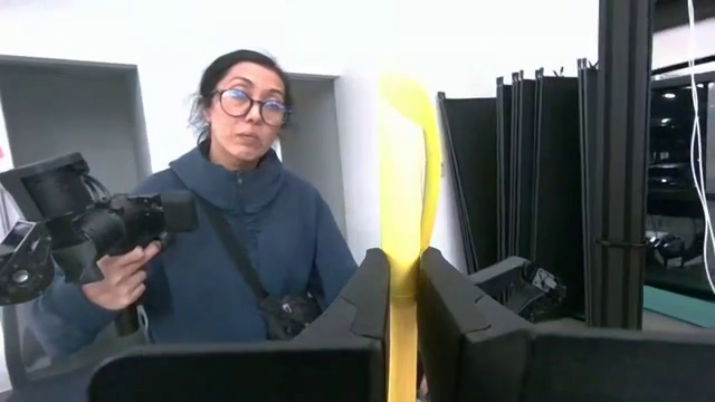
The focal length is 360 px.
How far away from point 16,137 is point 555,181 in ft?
12.182

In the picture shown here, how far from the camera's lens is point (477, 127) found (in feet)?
9.464

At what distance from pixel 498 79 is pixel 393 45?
0.936 metres

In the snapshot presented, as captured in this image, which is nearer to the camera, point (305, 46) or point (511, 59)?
point (511, 59)

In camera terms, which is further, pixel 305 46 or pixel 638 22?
pixel 305 46

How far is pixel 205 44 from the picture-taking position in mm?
2899

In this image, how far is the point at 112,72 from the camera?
263.2 centimetres

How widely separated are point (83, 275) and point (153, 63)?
9.568 feet

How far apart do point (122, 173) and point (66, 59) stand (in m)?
0.841

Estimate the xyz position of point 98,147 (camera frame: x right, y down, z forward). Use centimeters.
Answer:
(-195.3, -40.0, 263.3)

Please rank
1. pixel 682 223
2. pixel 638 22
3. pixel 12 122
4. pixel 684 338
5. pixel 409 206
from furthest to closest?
pixel 682 223 → pixel 12 122 → pixel 638 22 → pixel 409 206 → pixel 684 338

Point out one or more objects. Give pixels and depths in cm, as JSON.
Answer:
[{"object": "thin yellow supply", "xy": [404, 156], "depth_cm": 9.3}]

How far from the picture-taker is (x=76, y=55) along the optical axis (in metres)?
2.506

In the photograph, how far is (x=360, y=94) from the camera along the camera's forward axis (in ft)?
10.542

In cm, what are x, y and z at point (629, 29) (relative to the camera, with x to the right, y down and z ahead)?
(24.7, -16.1, 33.2)

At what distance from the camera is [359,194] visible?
3428 mm

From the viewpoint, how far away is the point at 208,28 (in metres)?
2.898

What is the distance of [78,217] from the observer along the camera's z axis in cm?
40.3
